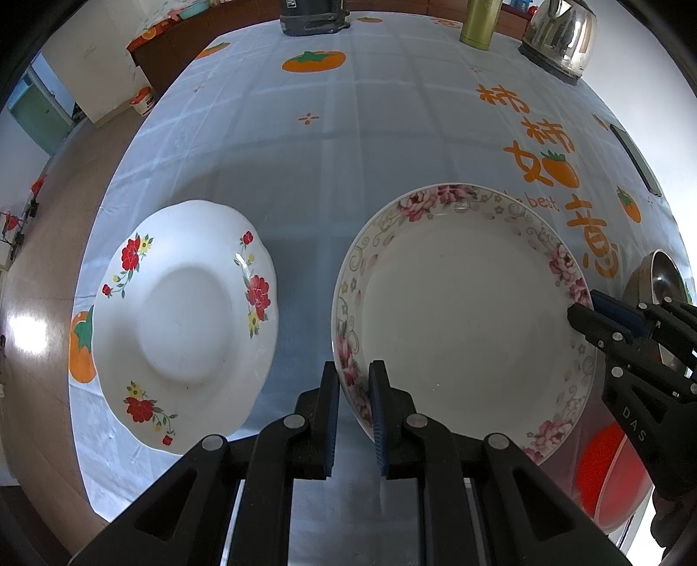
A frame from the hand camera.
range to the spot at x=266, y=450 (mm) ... 63
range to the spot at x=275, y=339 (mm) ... 134
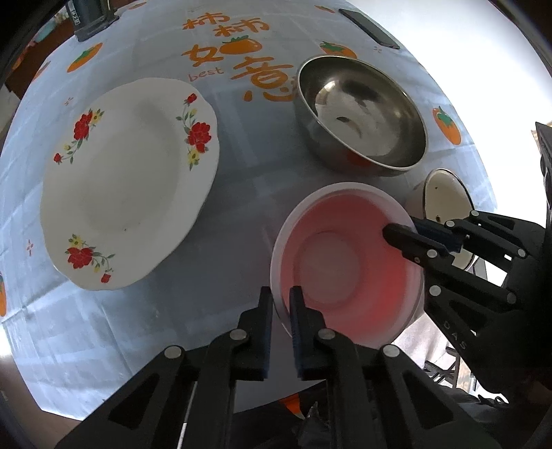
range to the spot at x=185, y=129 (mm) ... 134
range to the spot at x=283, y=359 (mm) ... 157
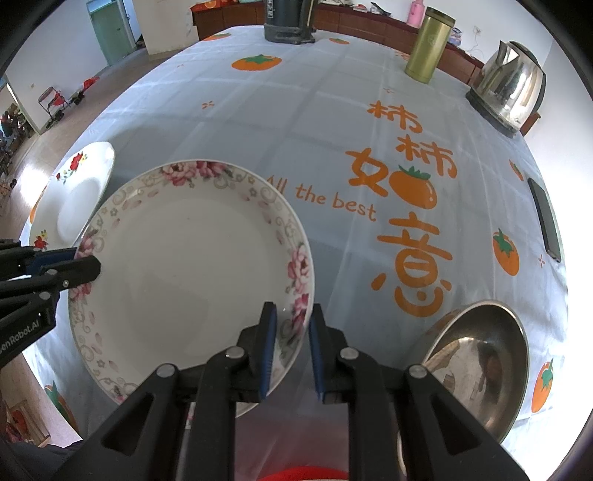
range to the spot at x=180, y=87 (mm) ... 268
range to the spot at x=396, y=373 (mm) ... 68
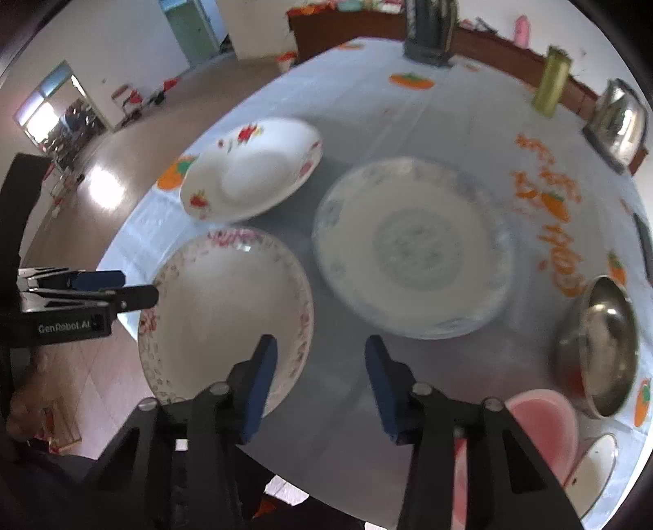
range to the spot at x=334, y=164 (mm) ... 267
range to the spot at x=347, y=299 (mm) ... 168
